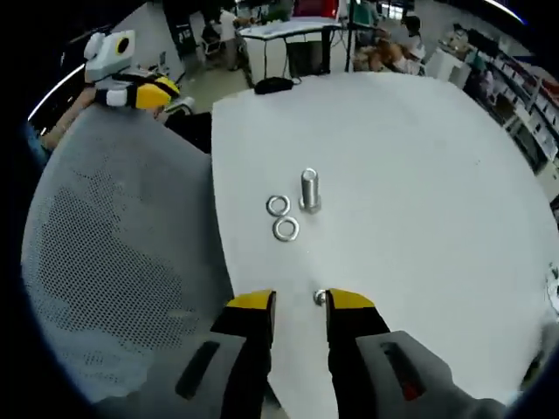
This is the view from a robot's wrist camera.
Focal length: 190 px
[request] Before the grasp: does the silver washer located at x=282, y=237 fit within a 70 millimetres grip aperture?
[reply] Yes
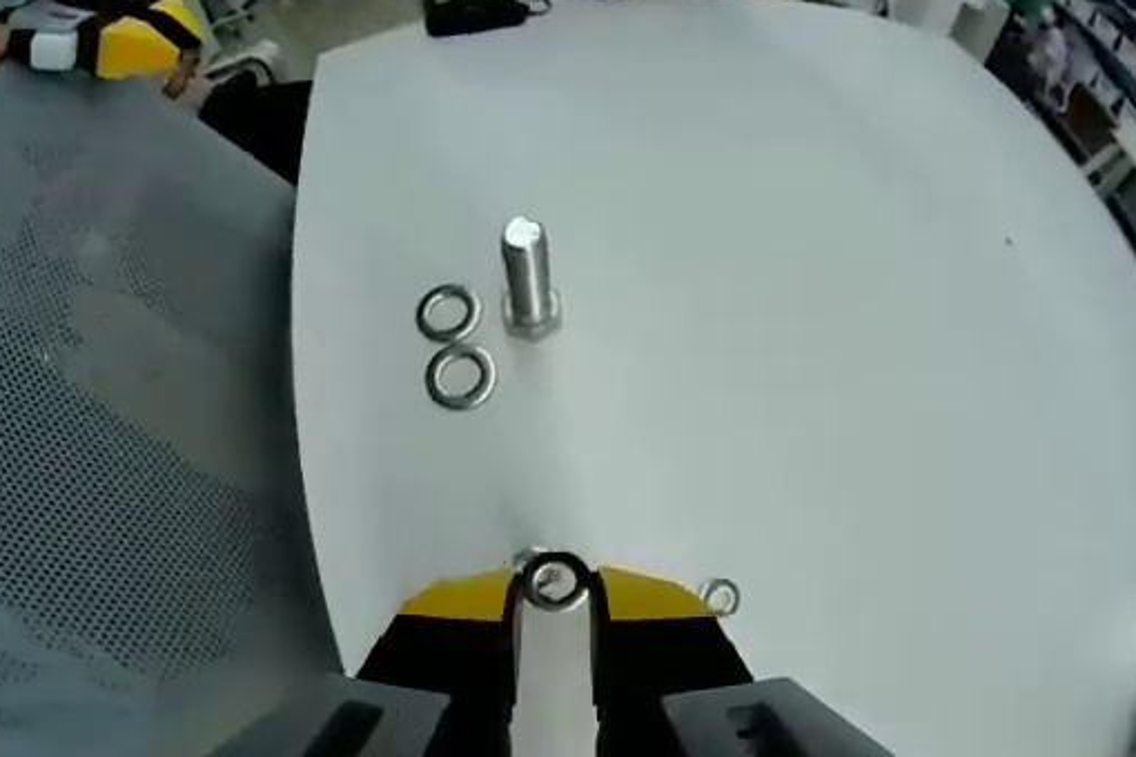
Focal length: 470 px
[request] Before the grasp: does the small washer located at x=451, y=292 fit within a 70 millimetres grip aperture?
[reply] Yes
